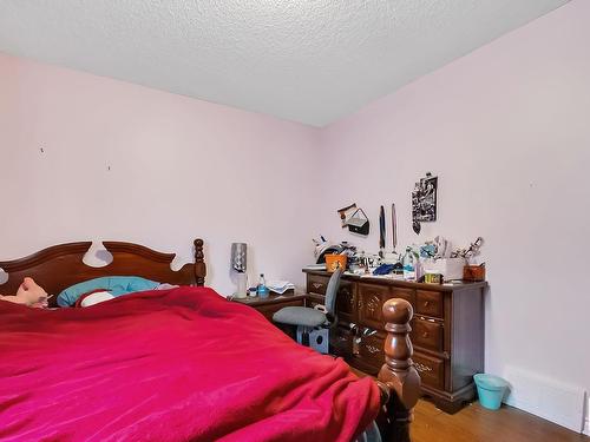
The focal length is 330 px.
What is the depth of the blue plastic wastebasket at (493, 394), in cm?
210.0
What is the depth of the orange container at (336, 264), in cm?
304.1
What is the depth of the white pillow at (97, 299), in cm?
212.2
